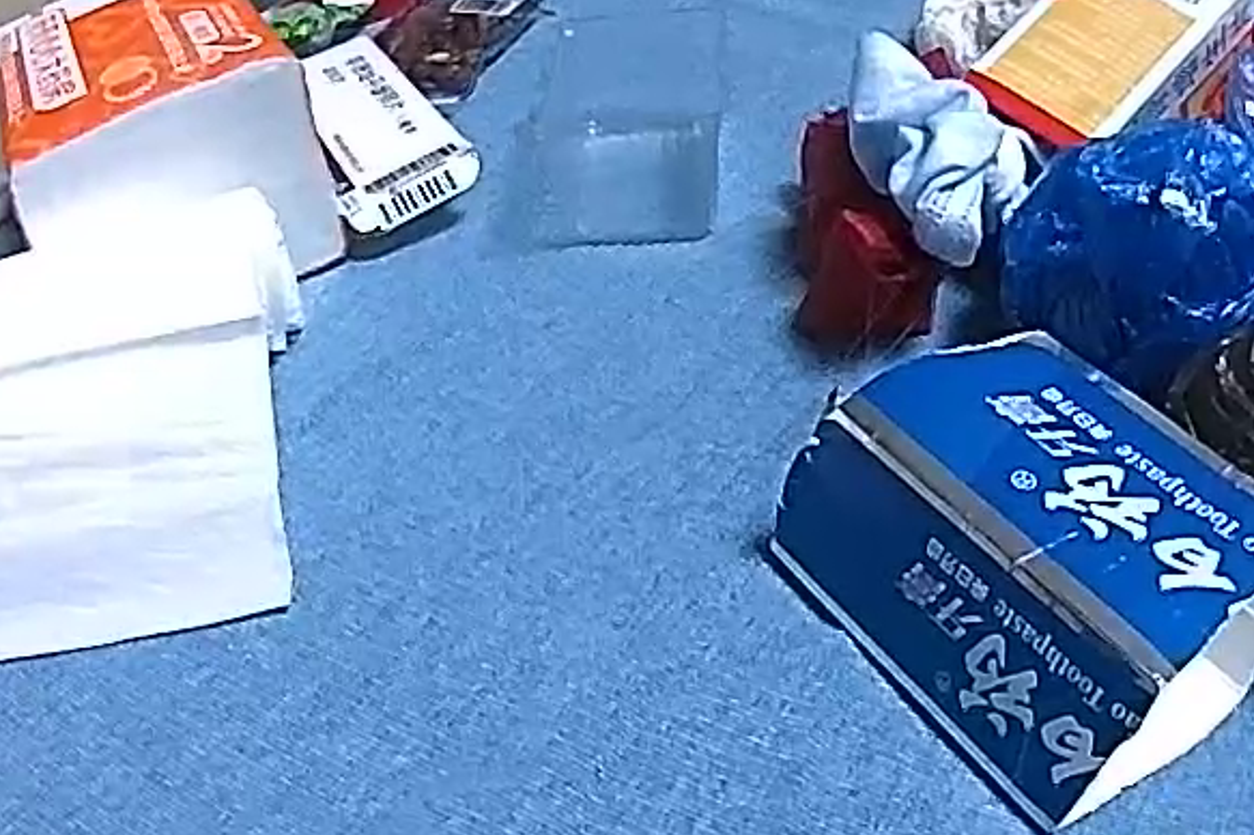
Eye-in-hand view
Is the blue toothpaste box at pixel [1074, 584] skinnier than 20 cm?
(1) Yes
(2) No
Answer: 1
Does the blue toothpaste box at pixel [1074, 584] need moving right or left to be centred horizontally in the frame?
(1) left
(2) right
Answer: 1
